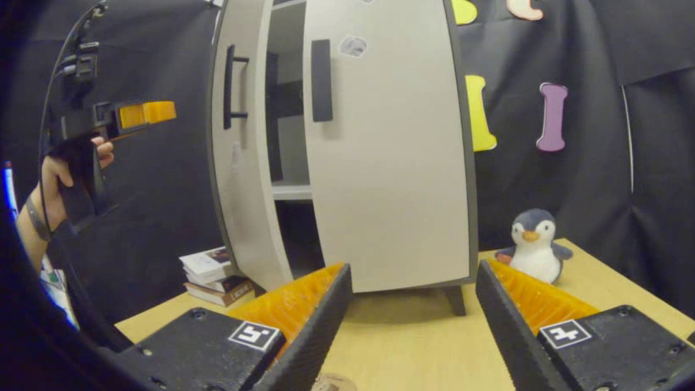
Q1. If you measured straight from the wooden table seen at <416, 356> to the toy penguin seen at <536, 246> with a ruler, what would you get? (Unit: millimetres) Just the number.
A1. 344

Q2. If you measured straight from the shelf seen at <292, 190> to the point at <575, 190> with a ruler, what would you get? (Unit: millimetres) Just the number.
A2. 850

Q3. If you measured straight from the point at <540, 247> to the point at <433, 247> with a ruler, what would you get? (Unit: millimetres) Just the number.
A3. 286

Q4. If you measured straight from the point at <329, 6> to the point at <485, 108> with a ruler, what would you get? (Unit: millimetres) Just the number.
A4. 585

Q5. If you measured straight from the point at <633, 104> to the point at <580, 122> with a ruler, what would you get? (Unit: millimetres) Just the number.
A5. 220

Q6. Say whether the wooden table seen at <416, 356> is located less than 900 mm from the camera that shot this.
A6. Yes.

